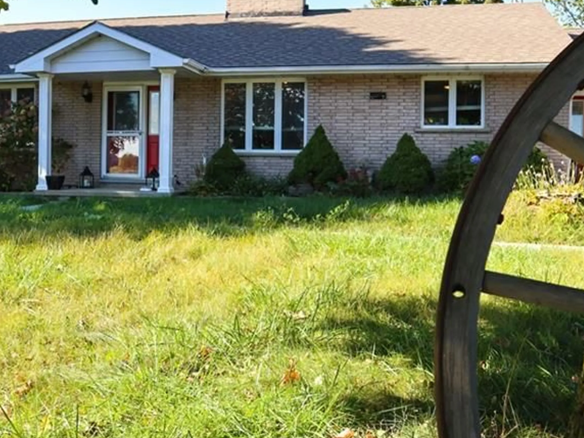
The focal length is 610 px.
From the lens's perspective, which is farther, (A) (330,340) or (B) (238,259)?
(B) (238,259)

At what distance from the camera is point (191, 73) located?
44.4 feet

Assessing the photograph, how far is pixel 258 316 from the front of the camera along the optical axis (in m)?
3.80

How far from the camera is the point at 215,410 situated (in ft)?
8.22

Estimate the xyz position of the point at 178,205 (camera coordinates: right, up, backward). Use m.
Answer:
(-1.91, 0.22, -10.07)

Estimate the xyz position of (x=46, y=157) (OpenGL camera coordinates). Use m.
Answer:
(-5.60, 1.40, -13.35)

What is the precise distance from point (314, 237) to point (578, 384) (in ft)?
15.5

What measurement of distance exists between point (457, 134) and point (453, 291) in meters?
13.0

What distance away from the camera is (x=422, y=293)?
4612 mm

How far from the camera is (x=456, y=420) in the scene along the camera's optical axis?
1.16 m

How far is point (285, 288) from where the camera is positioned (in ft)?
14.5

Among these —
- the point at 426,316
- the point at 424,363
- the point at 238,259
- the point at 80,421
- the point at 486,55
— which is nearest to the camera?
the point at 80,421

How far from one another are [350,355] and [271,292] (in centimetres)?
109

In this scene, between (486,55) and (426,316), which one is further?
(486,55)

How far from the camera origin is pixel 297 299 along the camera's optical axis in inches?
162

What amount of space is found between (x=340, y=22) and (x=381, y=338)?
14514 millimetres

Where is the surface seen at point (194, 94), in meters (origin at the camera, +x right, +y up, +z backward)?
(-2.34, 2.97, -14.35)

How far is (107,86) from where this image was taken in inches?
581

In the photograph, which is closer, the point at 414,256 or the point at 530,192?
the point at 414,256

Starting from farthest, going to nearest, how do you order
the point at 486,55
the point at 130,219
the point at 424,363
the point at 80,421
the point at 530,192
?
the point at 486,55 > the point at 530,192 > the point at 130,219 > the point at 424,363 > the point at 80,421

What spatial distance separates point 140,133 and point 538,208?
939cm

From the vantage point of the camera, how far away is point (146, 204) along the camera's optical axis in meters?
10.2

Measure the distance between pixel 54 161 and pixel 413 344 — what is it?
1293cm
